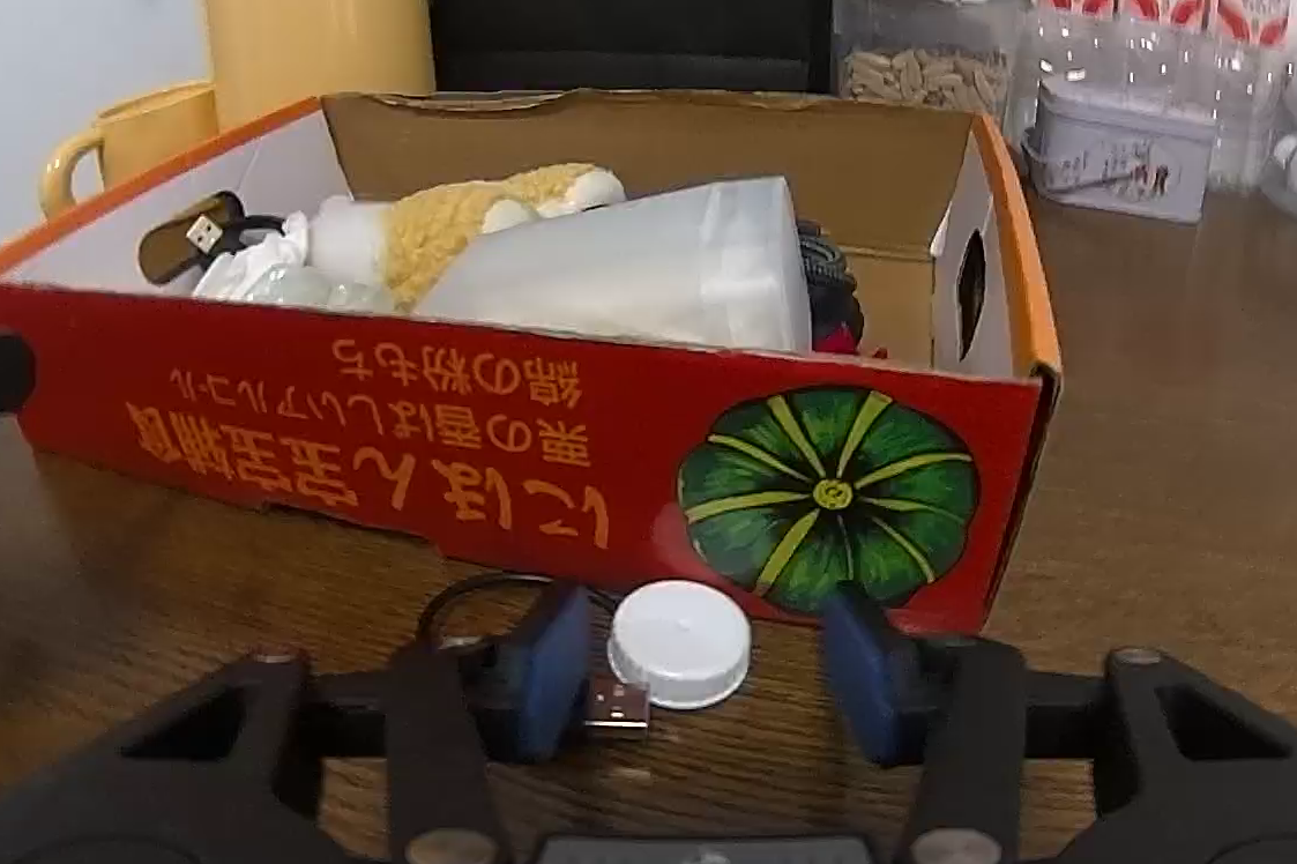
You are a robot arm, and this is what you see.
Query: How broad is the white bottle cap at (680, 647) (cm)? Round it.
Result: 3 centimeters.
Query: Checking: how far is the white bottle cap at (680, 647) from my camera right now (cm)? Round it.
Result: 16 centimeters.
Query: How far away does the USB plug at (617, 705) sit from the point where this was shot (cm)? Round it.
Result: 16 centimeters.
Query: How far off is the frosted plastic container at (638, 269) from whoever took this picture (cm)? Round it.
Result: 18 centimeters.
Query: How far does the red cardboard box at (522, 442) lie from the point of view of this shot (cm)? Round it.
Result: 18 centimeters.
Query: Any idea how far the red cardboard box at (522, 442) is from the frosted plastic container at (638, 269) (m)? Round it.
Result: 0.04 meters.
